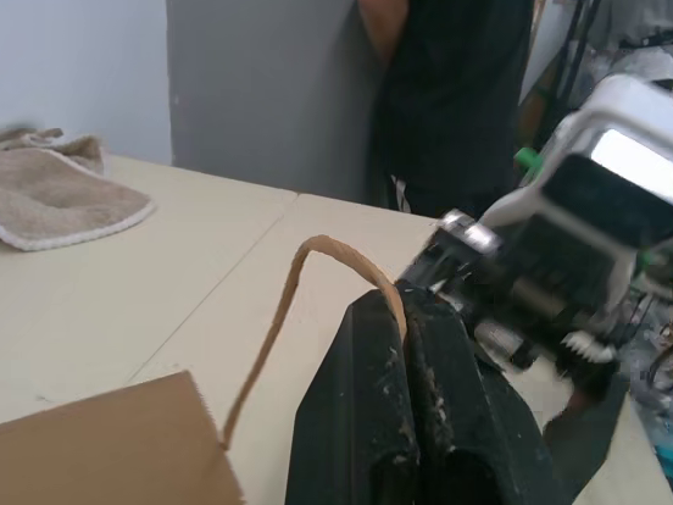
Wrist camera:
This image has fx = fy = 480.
> How far is the person at 455,82 from me, looking through this camera? (Unit: cm) Reply in plain English.
From the viewpoint of this photo, the person at 455,82 is 88.0 centimeters away.
> Point 445,409 is how far from point 163,311? (Unit: cm) Reply in plain English.
As the crow flies, point 163,311 to point 445,409 is 40.8 centimeters.
> Work out which of point 445,409 and point 88,151 is closer to the camera. Reply in plain English.
When point 445,409 and point 88,151 are compared by distance to the camera, the closer is point 445,409.
> camera to point 163,311 distance pls
(Unit: cm) Reply in plain English.
The camera's distance to point 163,311 comes out to 43.1 centimeters.
> Point 669,131 and point 88,240: which is further from the camera? Reply in plain English.
Between point 88,240 and point 669,131, the one that lies farther from the camera is point 88,240.
> At what distance from the camera does point 618,116 appear? (Unit: cm) Reply in plain English.
The camera sees point 618,116 at a depth of 12.1 centimeters.
> Depth estimate for point 340,46, please. (Unit: cm) Reply in plain English.
The estimated depth of point 340,46 from the camera is 88.5 centimeters.
> The person at 455,82 and point 88,240: distance? (Unit: cm) Reply in plain English.
The person at 455,82 and point 88,240 sit about 67.1 centimeters from each other.
